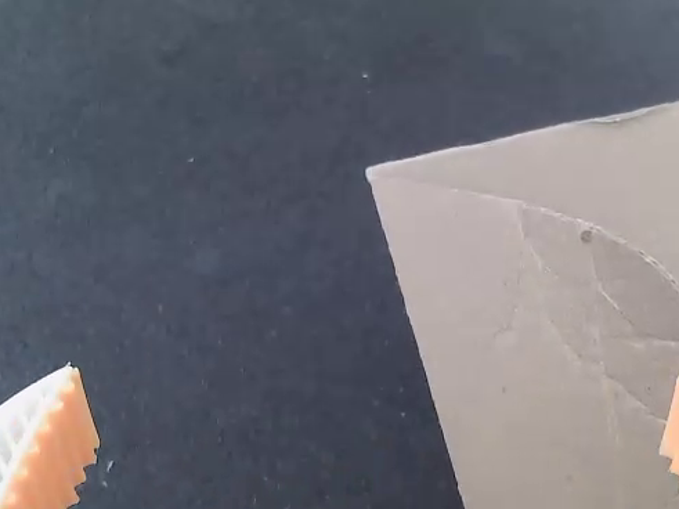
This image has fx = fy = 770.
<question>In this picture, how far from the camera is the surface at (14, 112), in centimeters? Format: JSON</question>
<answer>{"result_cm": 35.5}</answer>
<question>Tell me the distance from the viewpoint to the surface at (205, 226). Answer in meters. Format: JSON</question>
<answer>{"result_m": 0.332}</answer>
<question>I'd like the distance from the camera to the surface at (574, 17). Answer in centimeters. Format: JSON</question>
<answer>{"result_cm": 45.0}</answer>
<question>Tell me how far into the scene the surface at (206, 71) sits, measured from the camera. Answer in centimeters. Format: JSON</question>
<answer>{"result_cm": 38.3}</answer>
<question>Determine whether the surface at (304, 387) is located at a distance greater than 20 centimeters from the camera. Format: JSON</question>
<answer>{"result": true}</answer>
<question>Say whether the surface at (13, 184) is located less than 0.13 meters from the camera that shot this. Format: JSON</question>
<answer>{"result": false}</answer>
